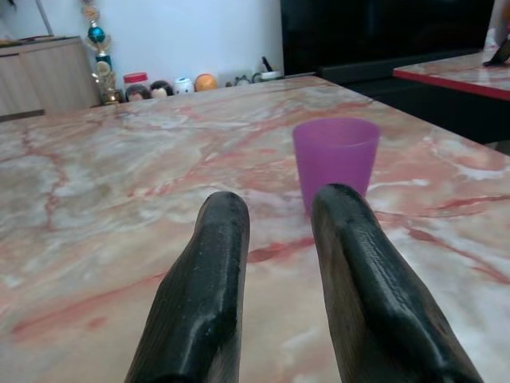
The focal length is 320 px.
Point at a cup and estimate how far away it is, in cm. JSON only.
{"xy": [335, 159], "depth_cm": 24.1}
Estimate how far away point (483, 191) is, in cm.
30.4
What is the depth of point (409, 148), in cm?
40.7
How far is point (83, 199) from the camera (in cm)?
37.9
